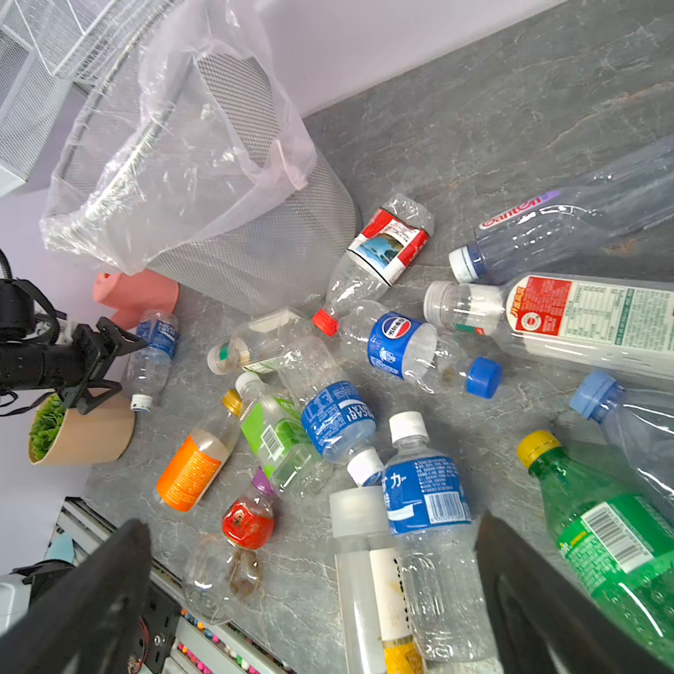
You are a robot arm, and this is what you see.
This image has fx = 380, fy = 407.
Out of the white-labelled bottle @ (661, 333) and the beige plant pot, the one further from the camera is the beige plant pot.
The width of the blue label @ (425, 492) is 60 mm.
